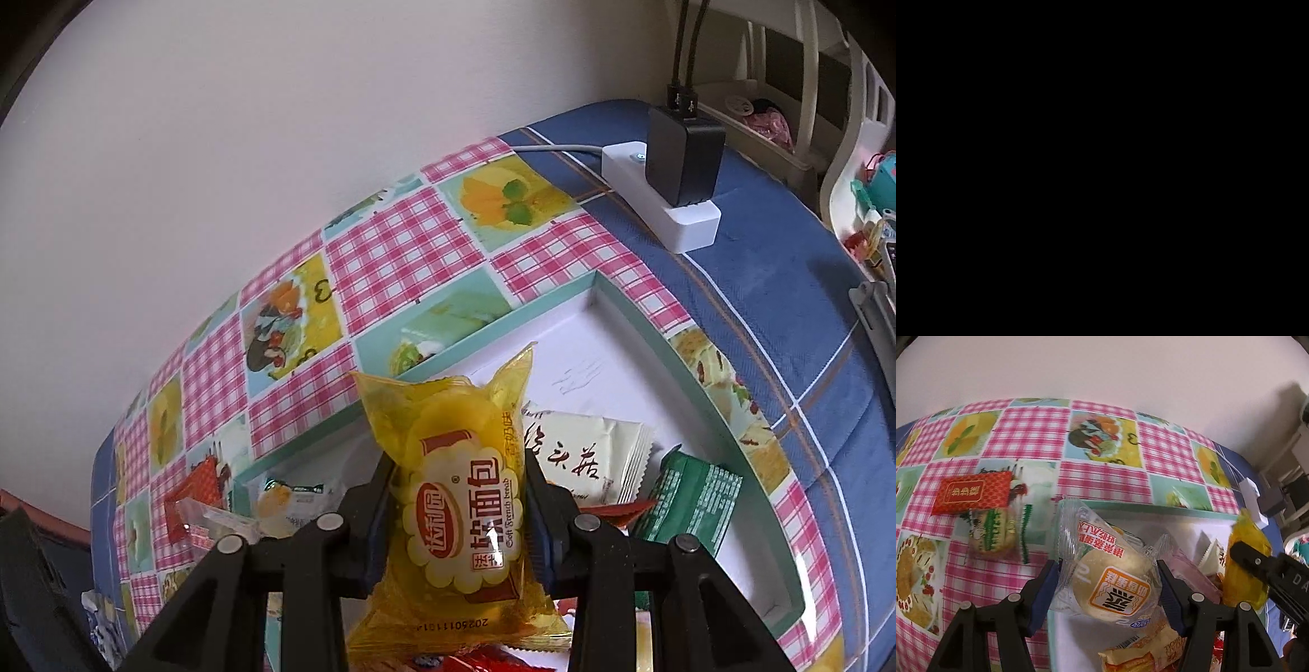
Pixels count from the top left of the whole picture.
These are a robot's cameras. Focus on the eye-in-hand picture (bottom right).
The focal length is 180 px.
Checking: how far is the checked pink-and-picture tablecloth @ (1036, 430) from my camera right now, in centimeters? No need to be exact. Reply in plain English. Looks like 25 cm.
please estimate depth for pixel (1159, 564)
Measure in centimeters. No need to be exact. Reply in plain English. Its depth is about 10 cm.
Quick one: depth of pixel (1081, 441), in centimeters? No need to be exact. Reply in plain English. Close to 25 cm.
Of pixel (992, 524) and pixel (1043, 530), which has the smaller depth? Reply in plain English. Should be pixel (992, 524).
Tell me how far it is between pixel (1159, 564) and the checked pink-and-picture tablecloth @ (1036, 430). Measure in centimeters. No need to be exact. Reply in plain English. About 25 cm, straight-line.
Could you estimate how far pixel (1032, 572) is from the camera, in centimeters? No need to be exact. Reply in plain English. Depth: 15 cm.
So how far is pixel (1032, 572) from pixel (1030, 563), in centimeters? No need to be exact. Reply in plain English. Roughly 1 cm in a straight line.
What's the spatial distance between pixel (1081, 441) and pixel (975, 517), in centimeters? No need to be exact. Reply in plain English. Estimated: 18 cm.
